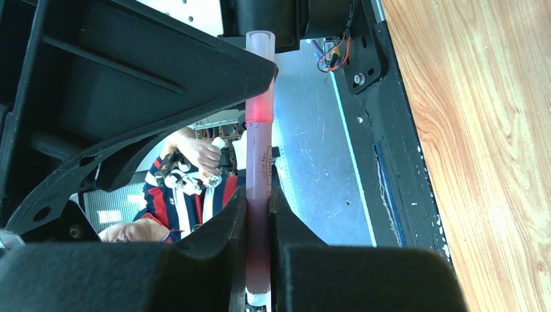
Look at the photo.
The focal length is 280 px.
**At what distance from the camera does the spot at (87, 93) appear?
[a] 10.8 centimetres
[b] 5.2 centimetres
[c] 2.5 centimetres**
[a] 10.8 centimetres

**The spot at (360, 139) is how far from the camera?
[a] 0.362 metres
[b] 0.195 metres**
[a] 0.362 metres

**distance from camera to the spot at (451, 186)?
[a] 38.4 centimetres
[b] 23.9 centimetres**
[b] 23.9 centimetres

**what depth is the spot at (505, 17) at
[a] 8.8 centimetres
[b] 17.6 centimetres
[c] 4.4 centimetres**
[b] 17.6 centimetres

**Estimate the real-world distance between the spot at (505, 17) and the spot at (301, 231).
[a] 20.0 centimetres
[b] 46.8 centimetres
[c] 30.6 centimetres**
[a] 20.0 centimetres

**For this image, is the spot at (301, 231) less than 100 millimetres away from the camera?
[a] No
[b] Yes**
[b] Yes

